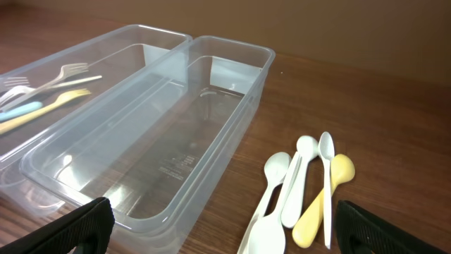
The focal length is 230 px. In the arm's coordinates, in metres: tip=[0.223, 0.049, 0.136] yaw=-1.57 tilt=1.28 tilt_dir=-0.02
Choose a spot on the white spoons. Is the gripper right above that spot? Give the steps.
White spoons: at (299, 180)
Where the gripper would land: below the picture
Offset right in the picture ≈ 0.102 m
Offset up in the picture ≈ 0.119 m
Picture right, in the arm's axes = (cos(yaw), sin(yaw)) = (cos(-1.57), sin(-1.57)) = (0.001, -1.000)
Picture up, in the arm's axes = (-sin(yaw), cos(yaw)) = (1.000, 0.001)
Move = offset right * picture right + offset up * picture up = 0.102 * (0.001, -1.000) + 0.119 * (1.000, 0.001) = (0.119, -0.102) m
Target = tip + move = (0.223, 0.049) + (0.119, -0.102) = (0.342, -0.053) m
Length of the move = sqrt(0.119^2 + (-0.102)^2) = 0.157 m
Lined up (within 0.02 m)? 0.157 >= 0.02, so no
